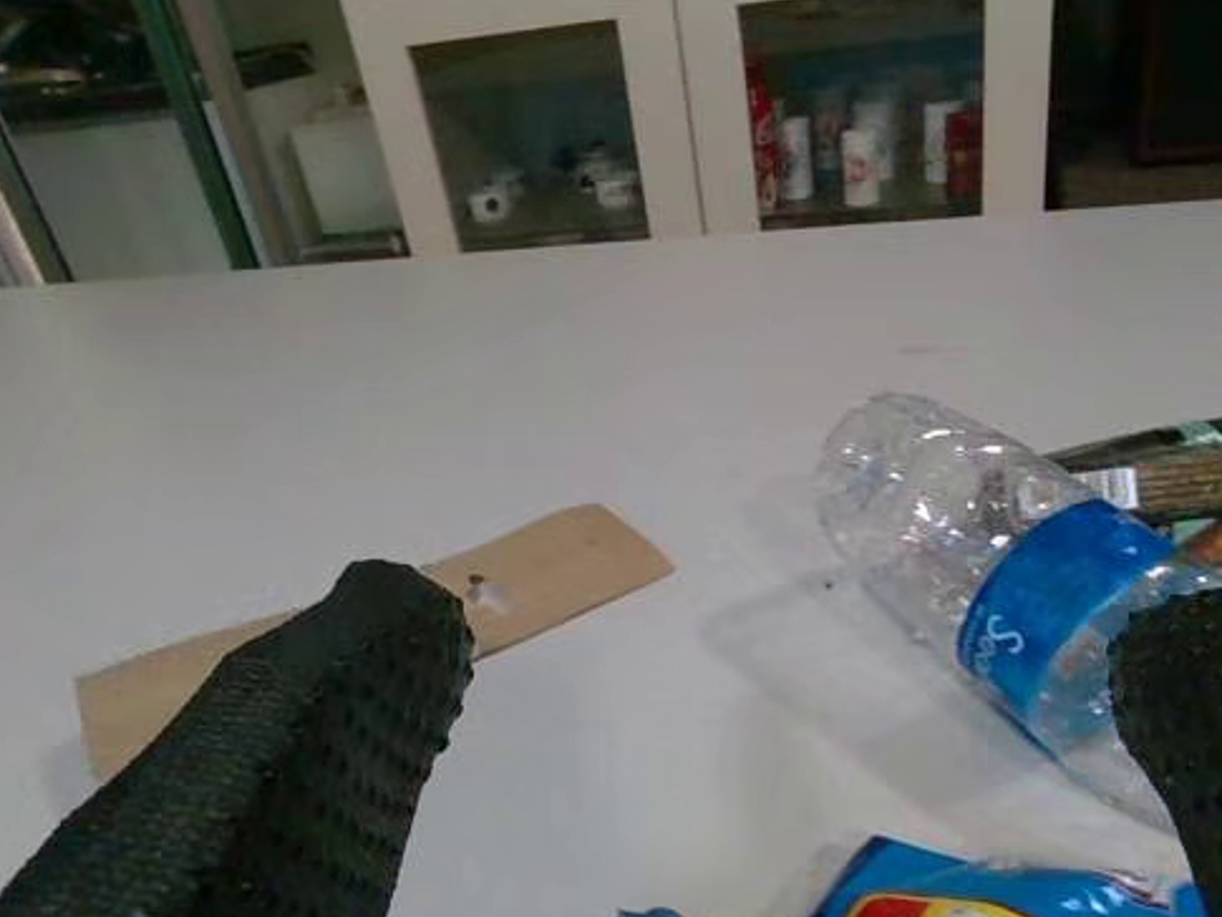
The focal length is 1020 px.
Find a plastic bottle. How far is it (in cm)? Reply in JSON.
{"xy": [1029, 605], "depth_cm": 20.6}
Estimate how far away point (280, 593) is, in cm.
32.0
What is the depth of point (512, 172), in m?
1.09
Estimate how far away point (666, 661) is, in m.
0.27
